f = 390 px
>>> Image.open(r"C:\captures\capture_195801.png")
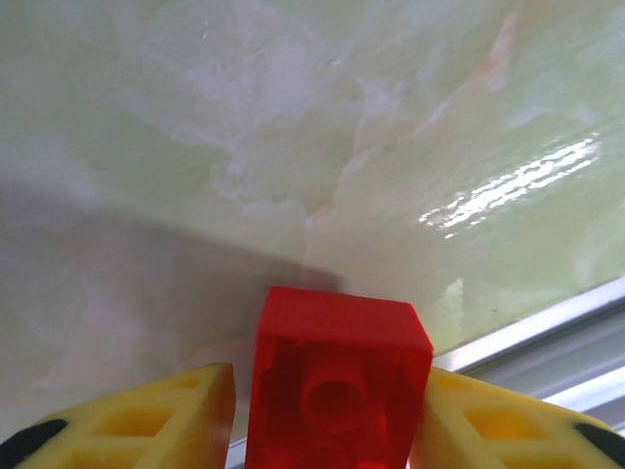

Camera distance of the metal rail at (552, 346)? 3.8 inches
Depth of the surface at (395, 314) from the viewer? 3.2 inches
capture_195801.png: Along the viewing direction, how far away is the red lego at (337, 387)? 2.9 inches
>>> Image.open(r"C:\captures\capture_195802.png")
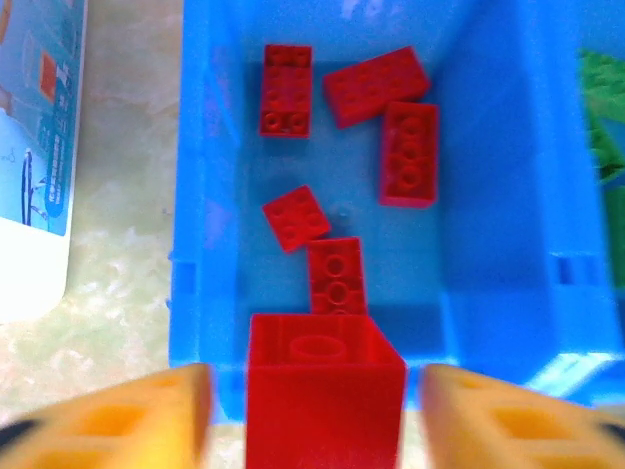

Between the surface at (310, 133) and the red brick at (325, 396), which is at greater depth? The surface at (310, 133)
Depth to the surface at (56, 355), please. 9.5 inches
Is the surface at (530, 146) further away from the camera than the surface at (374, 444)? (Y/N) Y
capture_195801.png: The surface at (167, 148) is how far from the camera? 3.3 inches
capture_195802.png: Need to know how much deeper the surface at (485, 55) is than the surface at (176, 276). 2.1 inches
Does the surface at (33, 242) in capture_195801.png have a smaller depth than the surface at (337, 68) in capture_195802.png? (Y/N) Y
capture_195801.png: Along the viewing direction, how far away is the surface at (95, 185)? 3.4 inches
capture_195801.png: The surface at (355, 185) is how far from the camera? 3.3 inches
